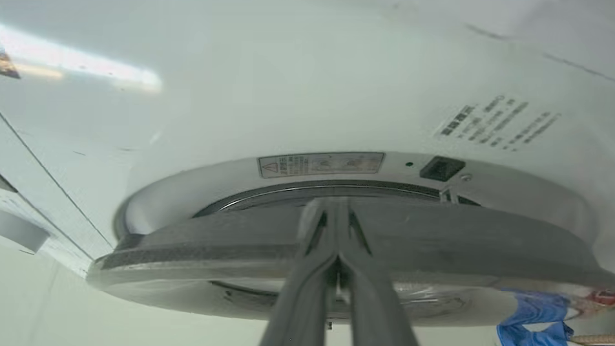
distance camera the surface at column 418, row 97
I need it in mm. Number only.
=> 136
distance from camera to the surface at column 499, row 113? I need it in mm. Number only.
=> 141
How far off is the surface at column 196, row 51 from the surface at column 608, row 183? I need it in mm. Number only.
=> 249
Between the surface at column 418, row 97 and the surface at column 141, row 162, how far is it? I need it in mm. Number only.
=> 149
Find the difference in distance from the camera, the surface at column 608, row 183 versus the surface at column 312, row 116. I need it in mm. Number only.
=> 39
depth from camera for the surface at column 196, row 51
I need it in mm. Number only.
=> 122
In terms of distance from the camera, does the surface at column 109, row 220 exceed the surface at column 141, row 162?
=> Yes.
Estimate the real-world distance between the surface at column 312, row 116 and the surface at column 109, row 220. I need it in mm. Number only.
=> 197
